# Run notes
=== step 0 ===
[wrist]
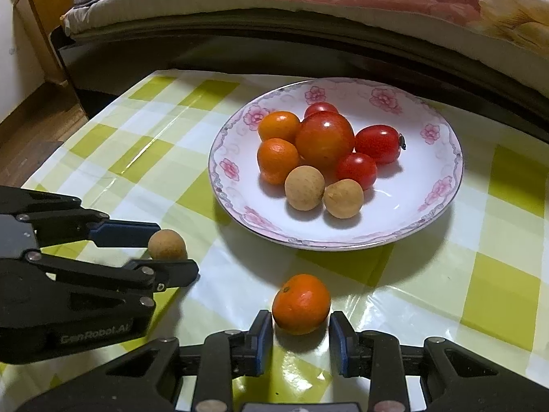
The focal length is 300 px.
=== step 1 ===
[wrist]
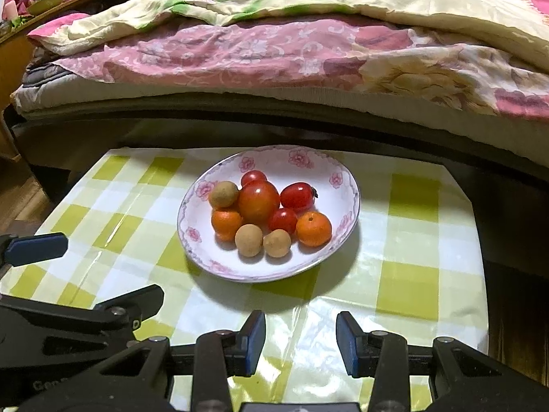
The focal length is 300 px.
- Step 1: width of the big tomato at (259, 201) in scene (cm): 4
